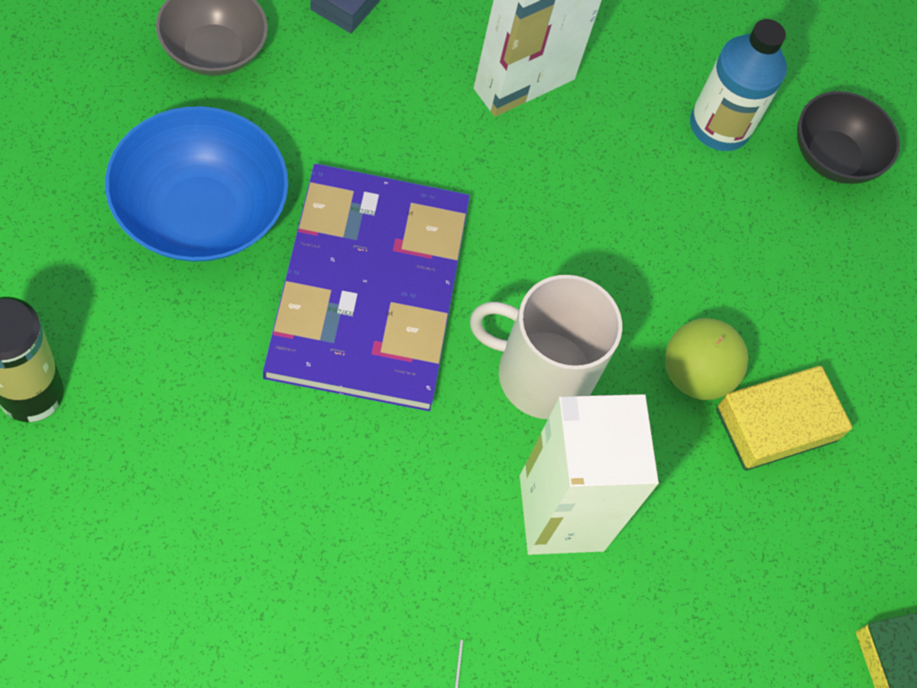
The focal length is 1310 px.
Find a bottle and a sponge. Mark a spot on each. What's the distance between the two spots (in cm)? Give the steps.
Bottle: pixel (740, 87), depth ≈ 121.2 cm
Sponge: pixel (783, 417), depth ≈ 114.6 cm
Difference across the image ≈ 30.3 cm
Depth difference = 121.2 − 114.6 = 6.6 cm
Straight-line distance = √(difference across the image² + depth difference²) = √(30.3² + 6.6²) = 31.0 cm
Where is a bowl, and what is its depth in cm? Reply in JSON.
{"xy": [847, 137], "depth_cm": 132.2}
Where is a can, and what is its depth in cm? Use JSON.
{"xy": [26, 365], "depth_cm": 99.7}
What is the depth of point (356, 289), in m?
1.17
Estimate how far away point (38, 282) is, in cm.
114.7
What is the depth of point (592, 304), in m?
1.11
